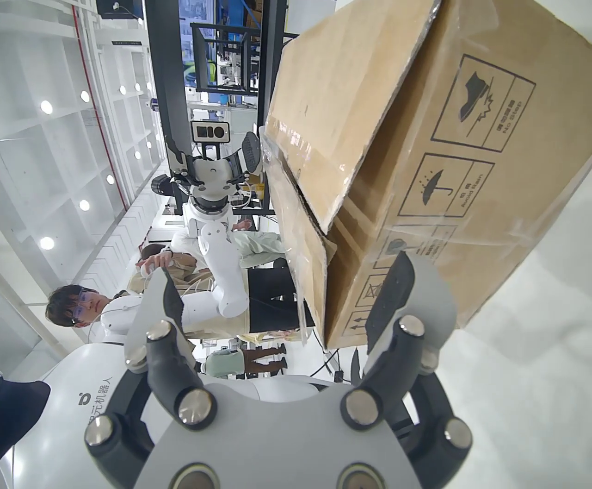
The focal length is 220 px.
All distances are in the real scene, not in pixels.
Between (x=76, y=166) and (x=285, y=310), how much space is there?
4.52 metres

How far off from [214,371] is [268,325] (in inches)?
63.14

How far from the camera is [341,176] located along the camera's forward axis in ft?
0.39

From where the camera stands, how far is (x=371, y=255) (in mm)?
139

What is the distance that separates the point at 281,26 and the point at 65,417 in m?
0.97

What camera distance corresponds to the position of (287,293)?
107.4 cm

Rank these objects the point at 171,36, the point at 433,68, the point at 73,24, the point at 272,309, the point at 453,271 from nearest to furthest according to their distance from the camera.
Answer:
the point at 433,68
the point at 453,271
the point at 171,36
the point at 272,309
the point at 73,24

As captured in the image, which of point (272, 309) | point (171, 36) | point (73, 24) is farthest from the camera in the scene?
point (73, 24)

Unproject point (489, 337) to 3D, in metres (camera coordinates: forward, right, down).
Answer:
(0.206, 0.193, 0.092)

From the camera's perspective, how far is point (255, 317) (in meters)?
0.97

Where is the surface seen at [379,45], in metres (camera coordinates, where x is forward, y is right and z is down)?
(0.099, 0.042, -0.093)

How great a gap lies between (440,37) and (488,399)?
30.1 cm

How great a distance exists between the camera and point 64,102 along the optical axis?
315.2cm

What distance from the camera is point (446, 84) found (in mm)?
88

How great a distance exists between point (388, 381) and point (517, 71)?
142mm

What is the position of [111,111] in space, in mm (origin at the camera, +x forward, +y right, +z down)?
(3983, -3416, -2490)

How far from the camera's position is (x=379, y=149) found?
0.12 metres

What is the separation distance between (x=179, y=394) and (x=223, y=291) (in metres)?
0.59

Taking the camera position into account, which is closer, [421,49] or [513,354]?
[421,49]

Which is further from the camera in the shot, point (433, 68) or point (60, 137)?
point (60, 137)

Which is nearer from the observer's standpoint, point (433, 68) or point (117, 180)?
point (433, 68)

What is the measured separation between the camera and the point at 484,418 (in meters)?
0.21

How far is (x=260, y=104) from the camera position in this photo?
3.178 feet
